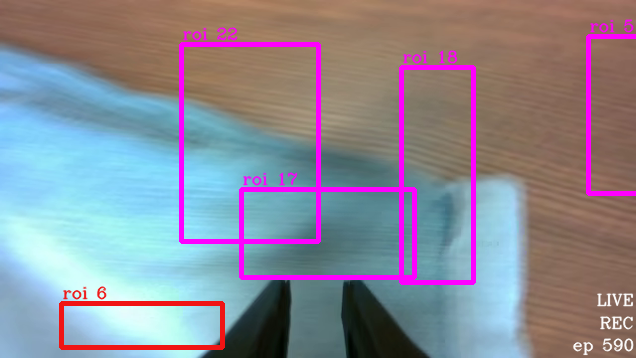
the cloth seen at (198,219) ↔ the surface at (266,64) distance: 4.0 inches
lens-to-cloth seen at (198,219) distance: 7.5 inches
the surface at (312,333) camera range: 7.3 inches
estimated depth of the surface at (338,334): 7.2 inches
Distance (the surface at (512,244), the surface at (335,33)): 6.2 inches
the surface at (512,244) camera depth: 7.1 inches
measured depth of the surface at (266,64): 7.6 inches
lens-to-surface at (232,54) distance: 7.7 inches
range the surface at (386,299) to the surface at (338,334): 1.3 inches
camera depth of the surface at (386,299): 7.2 inches
